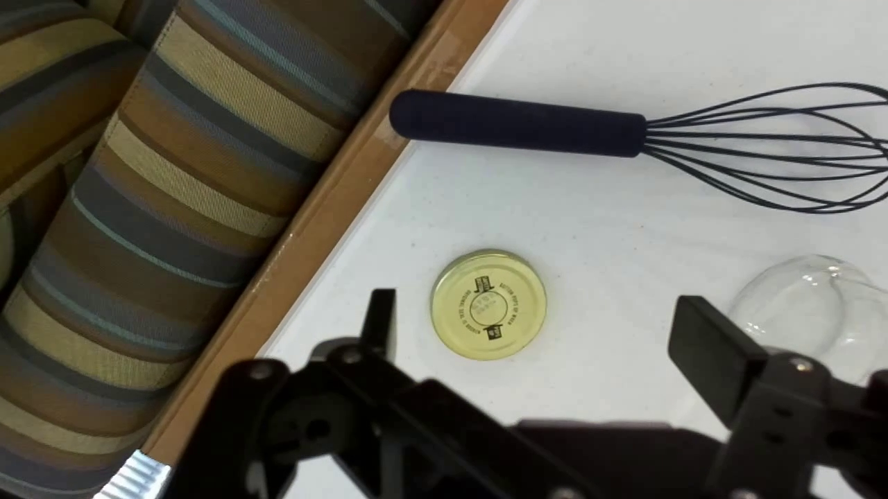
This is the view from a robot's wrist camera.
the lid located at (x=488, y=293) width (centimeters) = 6.5
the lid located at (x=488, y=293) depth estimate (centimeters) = 28.1
